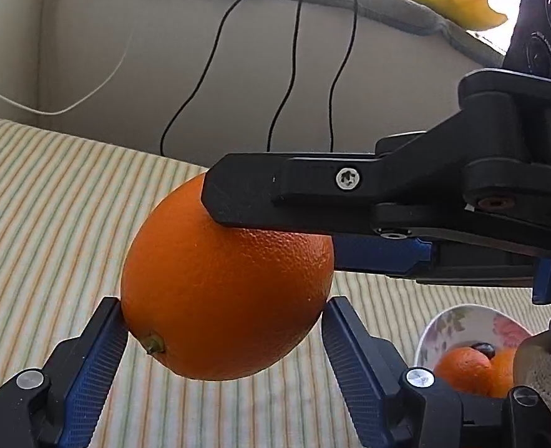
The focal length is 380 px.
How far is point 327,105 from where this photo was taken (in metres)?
0.443

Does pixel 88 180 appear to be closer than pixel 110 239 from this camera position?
No

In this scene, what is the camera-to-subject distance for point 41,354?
15.8 cm

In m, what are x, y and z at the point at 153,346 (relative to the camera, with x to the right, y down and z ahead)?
(-0.033, 0.035, 0.100)

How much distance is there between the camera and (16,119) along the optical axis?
369mm

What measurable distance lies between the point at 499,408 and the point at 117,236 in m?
0.226

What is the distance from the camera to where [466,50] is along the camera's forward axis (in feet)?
1.342

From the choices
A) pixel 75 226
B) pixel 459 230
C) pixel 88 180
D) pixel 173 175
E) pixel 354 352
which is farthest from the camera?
pixel 173 175

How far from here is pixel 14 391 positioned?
0.207ft

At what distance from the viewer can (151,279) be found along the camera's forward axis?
9.7 cm

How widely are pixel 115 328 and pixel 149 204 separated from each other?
0.176 m

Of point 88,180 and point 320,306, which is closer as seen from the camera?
point 320,306

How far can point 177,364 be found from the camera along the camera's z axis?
10.2cm

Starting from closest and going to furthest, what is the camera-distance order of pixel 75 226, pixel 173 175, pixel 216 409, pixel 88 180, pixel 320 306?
1. pixel 320 306
2. pixel 216 409
3. pixel 75 226
4. pixel 88 180
5. pixel 173 175

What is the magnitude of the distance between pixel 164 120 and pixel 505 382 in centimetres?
42.5

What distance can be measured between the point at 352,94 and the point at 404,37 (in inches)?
3.75

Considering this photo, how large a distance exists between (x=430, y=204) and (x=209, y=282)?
0.181 ft

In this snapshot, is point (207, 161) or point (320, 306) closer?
point (320, 306)

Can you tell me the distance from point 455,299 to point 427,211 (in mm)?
275

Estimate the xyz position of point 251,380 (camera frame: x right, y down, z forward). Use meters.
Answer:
(-0.011, 0.085, 0.195)

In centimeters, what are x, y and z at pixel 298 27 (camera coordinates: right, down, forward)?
(3.0, -21.0, 37.6)

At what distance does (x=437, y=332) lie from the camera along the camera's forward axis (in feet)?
0.755

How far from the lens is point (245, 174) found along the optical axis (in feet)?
0.299
